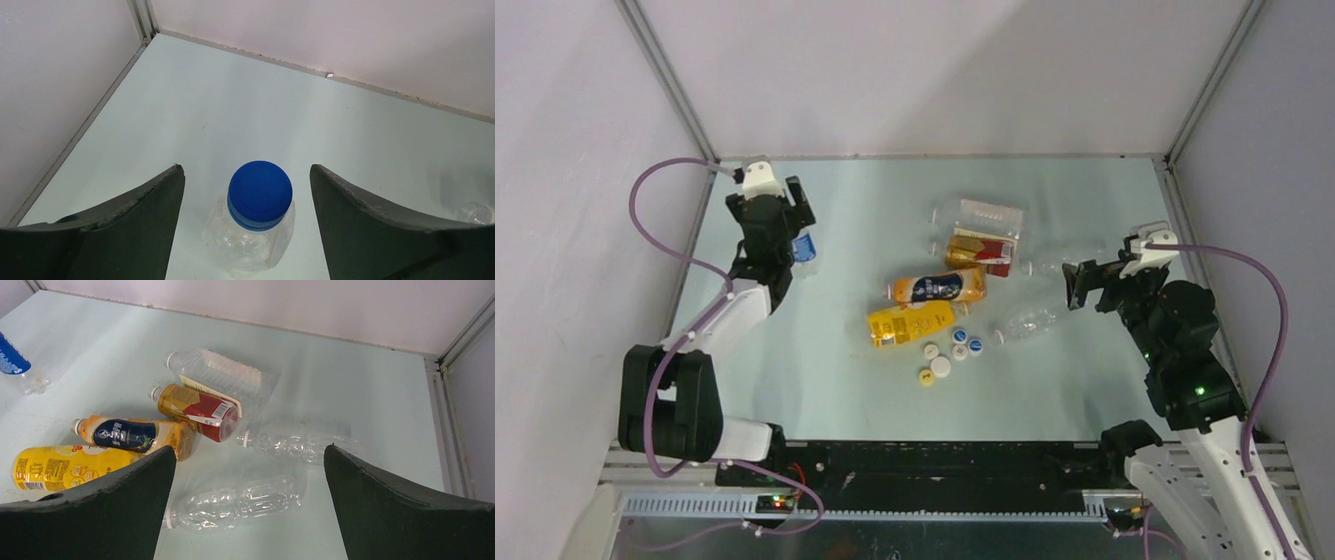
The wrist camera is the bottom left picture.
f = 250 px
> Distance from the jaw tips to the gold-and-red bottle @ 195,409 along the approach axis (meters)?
0.210 meters
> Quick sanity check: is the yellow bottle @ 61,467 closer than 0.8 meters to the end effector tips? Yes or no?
yes
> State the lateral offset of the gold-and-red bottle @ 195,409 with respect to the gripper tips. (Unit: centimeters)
left by 9.3 centimeters
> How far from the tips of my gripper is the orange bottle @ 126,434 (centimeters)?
33.8 centimeters
